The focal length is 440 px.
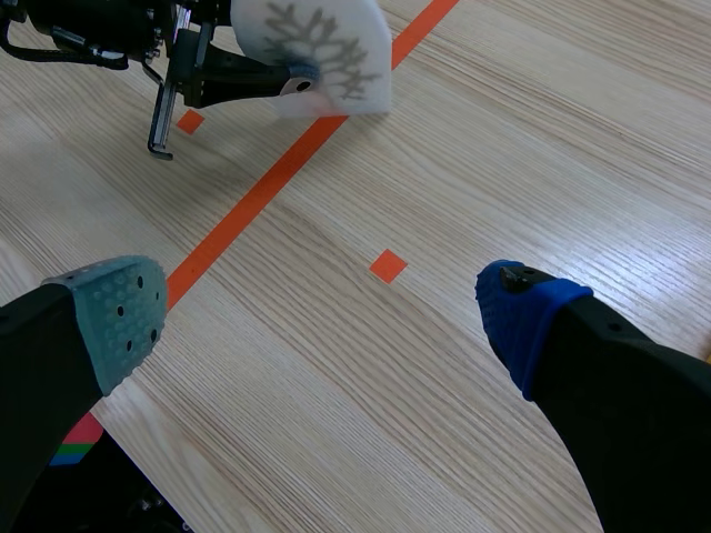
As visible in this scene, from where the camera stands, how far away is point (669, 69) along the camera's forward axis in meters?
0.342

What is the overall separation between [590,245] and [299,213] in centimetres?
21.2

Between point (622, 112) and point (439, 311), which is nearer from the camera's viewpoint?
point (439, 311)

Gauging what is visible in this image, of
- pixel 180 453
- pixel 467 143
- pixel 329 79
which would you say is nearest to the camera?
pixel 180 453

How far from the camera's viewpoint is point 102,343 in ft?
0.323

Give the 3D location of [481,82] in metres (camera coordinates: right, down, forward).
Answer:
(0.098, -0.150, 0.357)

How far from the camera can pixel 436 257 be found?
1.025ft

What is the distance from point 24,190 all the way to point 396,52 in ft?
1.128

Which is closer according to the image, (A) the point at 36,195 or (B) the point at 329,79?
(B) the point at 329,79

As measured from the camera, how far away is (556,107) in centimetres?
34.2

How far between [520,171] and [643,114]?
0.108 meters

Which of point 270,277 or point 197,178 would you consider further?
point 197,178

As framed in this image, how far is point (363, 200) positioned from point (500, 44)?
0.184m

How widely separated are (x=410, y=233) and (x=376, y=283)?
0.045 m

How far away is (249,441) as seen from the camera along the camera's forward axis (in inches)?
11.24

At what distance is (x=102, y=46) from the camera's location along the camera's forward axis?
0.835 feet

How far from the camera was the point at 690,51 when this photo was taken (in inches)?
13.57

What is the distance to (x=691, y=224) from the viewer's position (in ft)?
0.982

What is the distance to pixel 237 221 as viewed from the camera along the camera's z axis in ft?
1.113

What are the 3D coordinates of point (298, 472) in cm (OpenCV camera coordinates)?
(-4.1, 13.3, 27.6)

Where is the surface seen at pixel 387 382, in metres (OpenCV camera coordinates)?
(0.016, 0.078, 0.288)

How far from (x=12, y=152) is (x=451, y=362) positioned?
0.422m

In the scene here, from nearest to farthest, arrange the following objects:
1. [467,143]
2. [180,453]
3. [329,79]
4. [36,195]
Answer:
1. [180,453]
2. [329,79]
3. [467,143]
4. [36,195]
